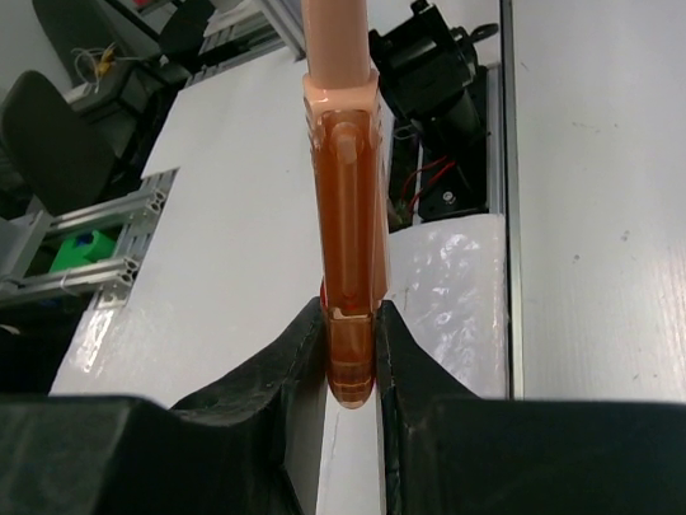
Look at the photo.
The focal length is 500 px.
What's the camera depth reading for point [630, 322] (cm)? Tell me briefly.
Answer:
The camera is 35.0 centimeters from point [630, 322].
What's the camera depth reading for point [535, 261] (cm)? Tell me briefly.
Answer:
The camera is 41.2 centimeters from point [535, 261].
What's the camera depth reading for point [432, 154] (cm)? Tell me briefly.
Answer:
The camera is 51.2 centimeters from point [432, 154].
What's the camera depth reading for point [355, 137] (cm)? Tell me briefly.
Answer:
The camera is 8.5 centimeters from point [355, 137].
